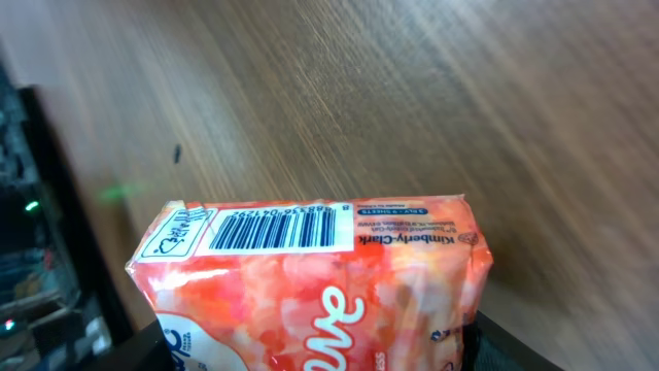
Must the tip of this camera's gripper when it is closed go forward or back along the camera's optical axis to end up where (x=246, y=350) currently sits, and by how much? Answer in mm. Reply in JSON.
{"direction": "back", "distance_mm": 29}

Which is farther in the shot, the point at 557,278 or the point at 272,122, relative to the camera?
the point at 272,122

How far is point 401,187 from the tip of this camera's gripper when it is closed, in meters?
0.053

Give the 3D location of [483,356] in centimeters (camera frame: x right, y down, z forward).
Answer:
(3.2, 3.5, 6.7)

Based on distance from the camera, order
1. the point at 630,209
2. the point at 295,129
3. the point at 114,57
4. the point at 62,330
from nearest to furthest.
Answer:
the point at 630,209
the point at 295,129
the point at 114,57
the point at 62,330

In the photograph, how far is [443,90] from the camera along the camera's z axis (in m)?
0.109

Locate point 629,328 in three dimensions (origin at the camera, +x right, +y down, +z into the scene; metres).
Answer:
(0.082, 0.039, 0.090)

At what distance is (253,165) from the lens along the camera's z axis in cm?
17.1

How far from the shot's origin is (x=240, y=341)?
0.065m

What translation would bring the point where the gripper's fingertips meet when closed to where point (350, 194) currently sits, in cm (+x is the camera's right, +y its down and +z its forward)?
(1.0, -3.1, 4.3)

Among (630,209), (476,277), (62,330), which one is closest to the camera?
(476,277)

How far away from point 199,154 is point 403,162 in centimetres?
12.9

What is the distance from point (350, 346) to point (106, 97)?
0.944 feet

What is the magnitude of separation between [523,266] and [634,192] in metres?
0.035

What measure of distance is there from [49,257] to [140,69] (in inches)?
8.38

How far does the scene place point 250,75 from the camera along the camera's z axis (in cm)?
16.2

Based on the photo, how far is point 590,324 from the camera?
3.72 inches

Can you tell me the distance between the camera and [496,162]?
0.103m

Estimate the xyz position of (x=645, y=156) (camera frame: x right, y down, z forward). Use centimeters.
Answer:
(8.0, -0.7, 8.3)

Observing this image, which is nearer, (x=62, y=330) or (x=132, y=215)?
(x=132, y=215)

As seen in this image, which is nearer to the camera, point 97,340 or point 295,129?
point 295,129

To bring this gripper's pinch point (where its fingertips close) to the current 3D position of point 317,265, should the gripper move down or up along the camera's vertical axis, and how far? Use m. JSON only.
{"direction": "up", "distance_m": 0.020}

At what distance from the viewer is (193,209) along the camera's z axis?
7.5cm

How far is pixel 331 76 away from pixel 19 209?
33.9 centimetres

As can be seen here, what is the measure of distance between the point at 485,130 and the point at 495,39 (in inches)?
1.05

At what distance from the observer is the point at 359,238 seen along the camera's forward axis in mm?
64

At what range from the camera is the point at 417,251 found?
6.0 cm
